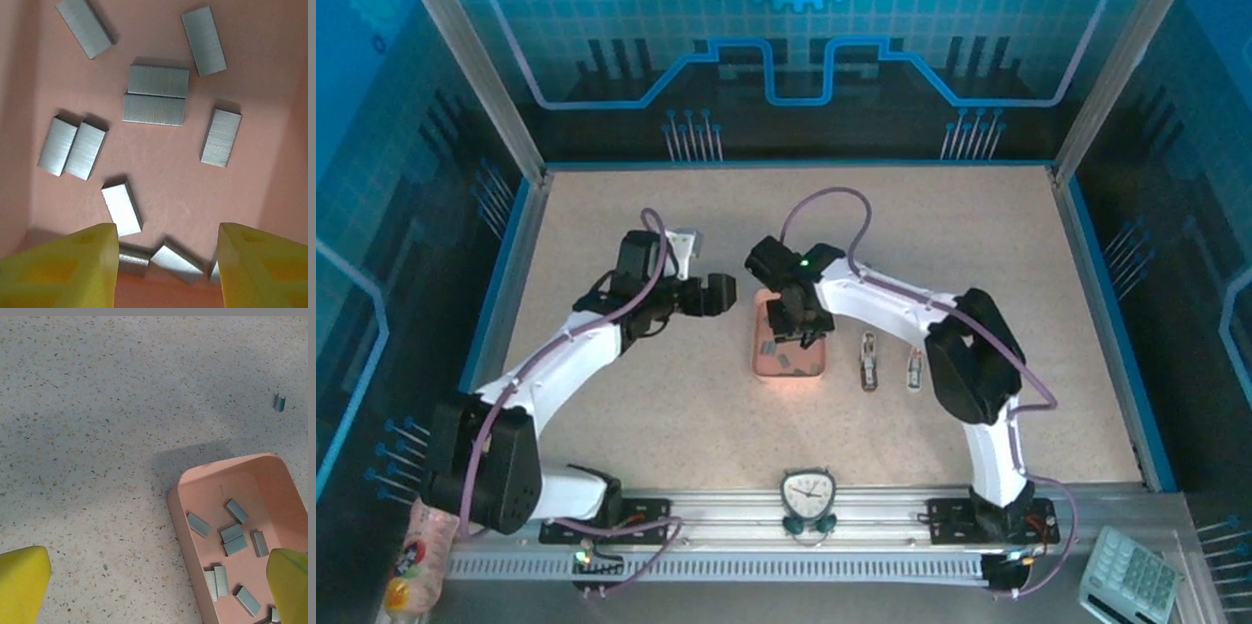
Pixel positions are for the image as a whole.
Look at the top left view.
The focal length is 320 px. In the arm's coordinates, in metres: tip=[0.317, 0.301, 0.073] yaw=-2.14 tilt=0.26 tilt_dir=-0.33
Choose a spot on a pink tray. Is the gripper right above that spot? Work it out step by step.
Pink tray: pixel (306, 87)
Where the gripper would land: (175, 170)
Offset right in the image: about 0.057 m
Offset up in the image: about 0.039 m
Image right, in the arm's axes = (cos(yaw), sin(yaw)) = (cos(-2.14), sin(-2.14)) = (-0.539, -0.842)
Image up, in the arm's axes = (-sin(yaw), cos(yaw)) = (0.842, -0.539)
Move = offset right * image right + offset up * image up = 0.057 * (-0.539, -0.842) + 0.039 * (0.842, -0.539) = (0.002, -0.069) m
Goal = tip + move = (0.317, 0.301) + (0.002, -0.069) = (0.319, 0.232) m
Distance to move = sqrt(0.002^2 + (-0.069)^2) = 0.069 m
Lined up (within 0.02 m)? 0.069 >= 0.02, so no
